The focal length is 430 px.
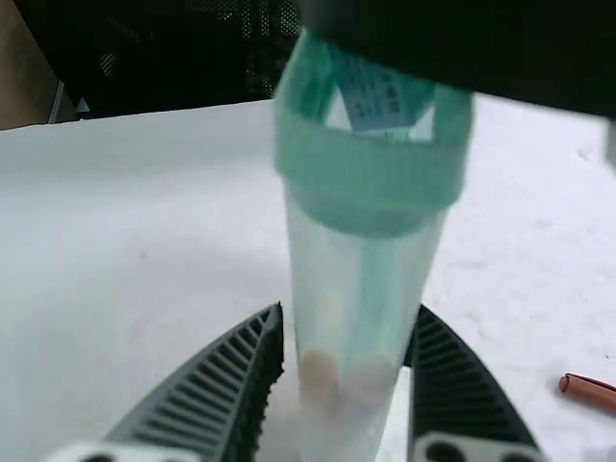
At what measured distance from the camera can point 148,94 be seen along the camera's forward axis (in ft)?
2.125

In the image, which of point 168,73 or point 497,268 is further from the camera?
point 168,73

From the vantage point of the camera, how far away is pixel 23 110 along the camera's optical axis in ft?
4.336

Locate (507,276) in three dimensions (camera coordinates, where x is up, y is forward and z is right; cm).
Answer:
(-3.4, 33.2, 15.1)

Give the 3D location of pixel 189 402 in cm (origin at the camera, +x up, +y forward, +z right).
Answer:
(-3.6, 9.1, -2.5)

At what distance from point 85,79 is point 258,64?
25.0 centimetres

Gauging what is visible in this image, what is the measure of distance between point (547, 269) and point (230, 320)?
244 mm

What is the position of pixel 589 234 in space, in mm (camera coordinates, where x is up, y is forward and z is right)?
(-2, 363, 233)

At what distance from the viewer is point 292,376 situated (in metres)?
0.265

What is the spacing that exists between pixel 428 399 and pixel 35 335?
0.979ft

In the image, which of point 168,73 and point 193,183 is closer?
point 193,183

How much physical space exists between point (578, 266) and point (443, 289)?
11.2cm

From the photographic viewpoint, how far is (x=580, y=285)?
32.6 centimetres

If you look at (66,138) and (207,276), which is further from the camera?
(66,138)

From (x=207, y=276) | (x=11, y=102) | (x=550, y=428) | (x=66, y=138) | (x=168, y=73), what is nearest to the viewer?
(x=550, y=428)

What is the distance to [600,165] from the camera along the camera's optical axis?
1.406 ft

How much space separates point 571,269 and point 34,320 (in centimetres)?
39.8

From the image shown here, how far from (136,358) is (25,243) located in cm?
15.4

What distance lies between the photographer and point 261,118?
48.1cm

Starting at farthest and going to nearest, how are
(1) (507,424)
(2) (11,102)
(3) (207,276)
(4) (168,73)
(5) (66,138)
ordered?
(2) (11,102), (4) (168,73), (5) (66,138), (3) (207,276), (1) (507,424)

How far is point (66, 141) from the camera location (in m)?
0.450

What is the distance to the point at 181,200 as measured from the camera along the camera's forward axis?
0.392m

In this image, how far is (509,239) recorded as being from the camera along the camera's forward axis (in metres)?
0.359
